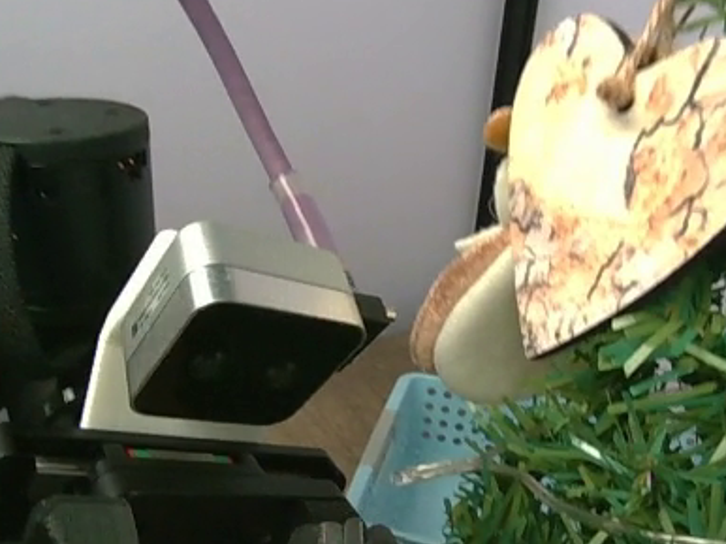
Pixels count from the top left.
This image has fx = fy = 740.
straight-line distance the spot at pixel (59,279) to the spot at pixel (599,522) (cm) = 17
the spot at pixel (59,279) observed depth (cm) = 22
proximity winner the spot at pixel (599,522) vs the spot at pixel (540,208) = spot at pixel (599,522)
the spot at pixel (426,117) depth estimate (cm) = 91
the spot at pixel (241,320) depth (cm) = 15
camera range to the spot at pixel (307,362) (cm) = 17
